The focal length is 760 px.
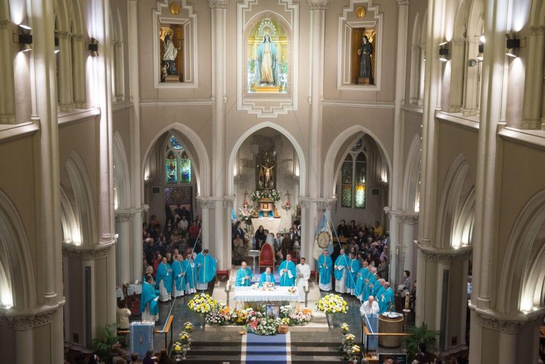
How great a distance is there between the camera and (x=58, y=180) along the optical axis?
46.6 ft

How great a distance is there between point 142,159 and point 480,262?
40.6 ft

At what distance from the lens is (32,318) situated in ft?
45.7

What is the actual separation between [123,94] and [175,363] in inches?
319

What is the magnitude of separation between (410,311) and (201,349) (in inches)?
230

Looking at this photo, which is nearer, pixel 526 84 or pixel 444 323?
pixel 526 84

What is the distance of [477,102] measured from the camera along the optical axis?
16719 mm

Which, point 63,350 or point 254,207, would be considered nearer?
point 63,350

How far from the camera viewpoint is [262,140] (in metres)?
30.6

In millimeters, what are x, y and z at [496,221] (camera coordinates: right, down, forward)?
(4026, 704, 13711)

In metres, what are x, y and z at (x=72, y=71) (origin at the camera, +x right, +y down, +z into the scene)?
(-4.45, -2.46, 16.92)

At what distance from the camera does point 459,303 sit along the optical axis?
61.5 feet

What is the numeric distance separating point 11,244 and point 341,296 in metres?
12.8

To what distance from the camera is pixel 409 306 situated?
21.3m

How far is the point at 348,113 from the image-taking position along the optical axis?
79.2ft

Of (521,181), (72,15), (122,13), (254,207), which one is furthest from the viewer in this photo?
(254,207)

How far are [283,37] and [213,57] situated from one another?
2.44 m

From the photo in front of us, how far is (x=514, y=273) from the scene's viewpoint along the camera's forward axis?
13391 mm

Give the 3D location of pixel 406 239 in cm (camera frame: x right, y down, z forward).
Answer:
(407, 173, 2309)

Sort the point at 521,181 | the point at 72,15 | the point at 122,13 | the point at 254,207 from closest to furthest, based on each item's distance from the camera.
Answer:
the point at 521,181 → the point at 72,15 → the point at 122,13 → the point at 254,207

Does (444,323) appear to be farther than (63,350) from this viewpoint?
Yes

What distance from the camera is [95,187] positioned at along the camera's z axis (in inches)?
706

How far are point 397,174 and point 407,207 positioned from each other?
41.4 inches
